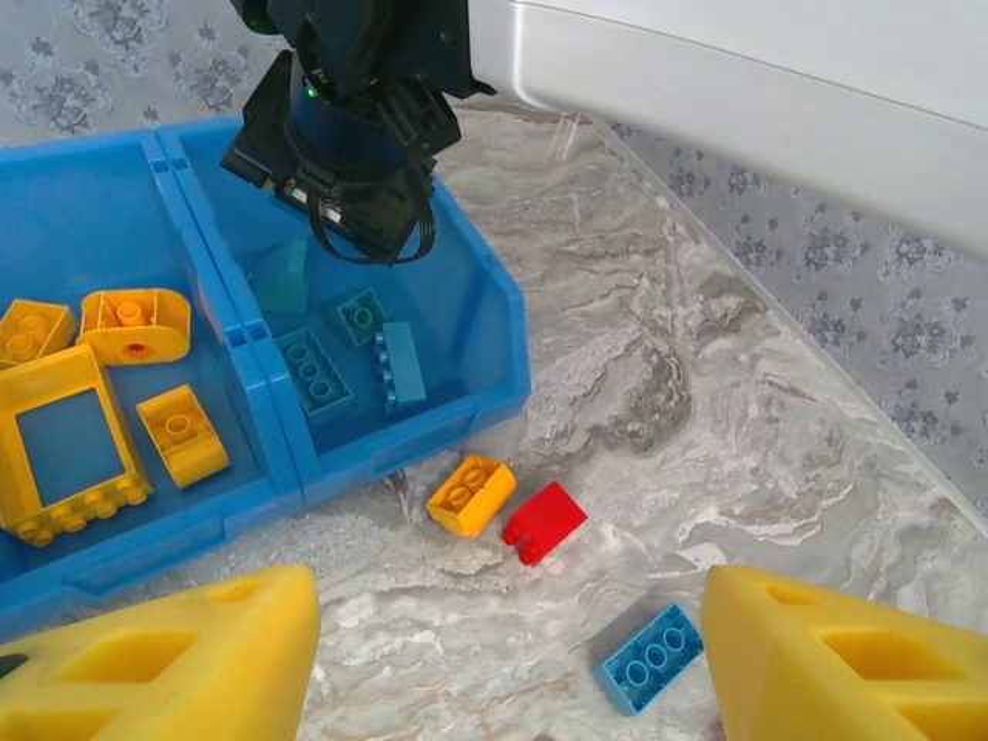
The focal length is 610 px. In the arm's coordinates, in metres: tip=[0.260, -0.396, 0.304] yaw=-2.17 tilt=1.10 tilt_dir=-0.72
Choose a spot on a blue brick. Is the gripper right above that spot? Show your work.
Blue brick: pixel (639, 670)
Going straight down, the gripper lands: below the image
Error right in the image ≈ 0.139 m
Error up in the image ≈ 0.041 m
Image right, in the arm's axes = (cos(yaw), sin(yaw)) = (cos(-2.17), sin(-2.17)) = (-0.564, -0.826)
Image up, in the arm's axes = (-sin(yaw), cos(yaw)) = (0.826, -0.564)
Move = error right × image right + error up × image up = 0.139 × (-0.564, -0.826) + 0.041 × (0.826, -0.564) = (-0.045, -0.138) m
Target = tip + move = (0.260, -0.396) + (-0.045, -0.138) = (0.215, -0.534) m
Length of the move = √((-0.045)² + (-0.138)²) = 0.145 m
Lined up (within 0.02 m)? 0.145 ≥ 0.02, so no
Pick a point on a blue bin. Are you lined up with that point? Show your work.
Blue bin: pixel (457, 297)
Going straight down, the gripper lands: below the image
Error right in the image ≈ 0.013 m
Error up in the image ≈ 0.261 m
Image right, in the arm's axes = (cos(yaw), sin(yaw)) = (cos(-2.17), sin(-2.17)) = (-0.564, -0.826)
Image up, in the arm's axes = (-sin(yaw), cos(yaw)) = (0.826, -0.564)
Move = error right × image right + error up × image up = 0.013 × (-0.564, -0.826) + 0.261 × (0.826, -0.564) = (0.208, -0.158) m
Target = tip + move = (0.260, -0.396) + (0.208, -0.158) = (0.468, -0.554) m
Length of the move = √(0.208² + (-0.158)²) = 0.261 m
Lined up (within 0.02 m)? 0.261 ≥ 0.02, so no
